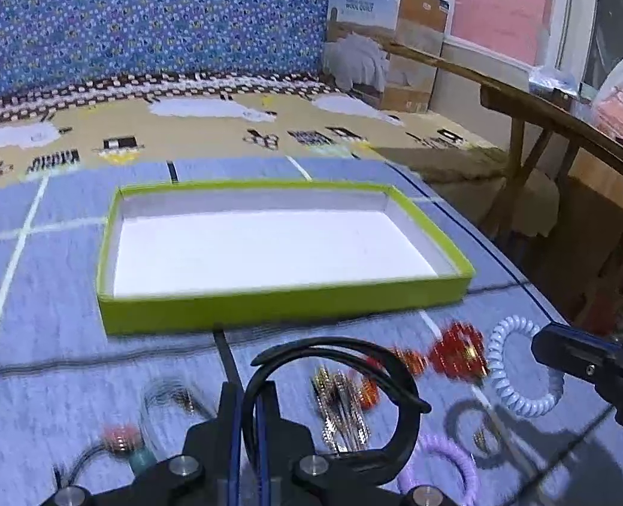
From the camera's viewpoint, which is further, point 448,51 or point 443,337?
point 448,51

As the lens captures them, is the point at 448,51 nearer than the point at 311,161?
No

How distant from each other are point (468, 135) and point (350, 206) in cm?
109.2

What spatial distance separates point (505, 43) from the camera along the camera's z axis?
3.644ft

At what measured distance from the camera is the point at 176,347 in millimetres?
204

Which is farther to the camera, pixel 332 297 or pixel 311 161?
pixel 311 161

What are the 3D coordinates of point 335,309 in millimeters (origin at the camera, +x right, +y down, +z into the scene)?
(16, 37, 245)

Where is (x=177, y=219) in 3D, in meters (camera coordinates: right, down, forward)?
(-0.121, -0.032, 0.319)

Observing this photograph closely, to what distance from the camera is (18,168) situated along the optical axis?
0.504 m

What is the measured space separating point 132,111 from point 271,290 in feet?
2.881

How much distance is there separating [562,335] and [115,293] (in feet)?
0.907

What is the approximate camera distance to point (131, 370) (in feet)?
0.600

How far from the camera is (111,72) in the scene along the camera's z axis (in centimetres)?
109.1

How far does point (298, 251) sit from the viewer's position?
1.022 ft

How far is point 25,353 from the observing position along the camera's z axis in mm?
170

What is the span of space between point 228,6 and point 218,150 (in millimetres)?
915

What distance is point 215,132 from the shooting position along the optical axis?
76.9 cm

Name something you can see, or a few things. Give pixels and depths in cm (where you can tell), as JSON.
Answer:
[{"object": "black open bangle", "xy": [402, 424]}, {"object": "shallow green tray", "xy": [288, 305], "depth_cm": 22.8}, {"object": "red bead bracelet", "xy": [459, 355]}, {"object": "round charm", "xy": [126, 445], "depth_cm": 14.1}, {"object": "lilac coil tie", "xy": [456, 457]}]
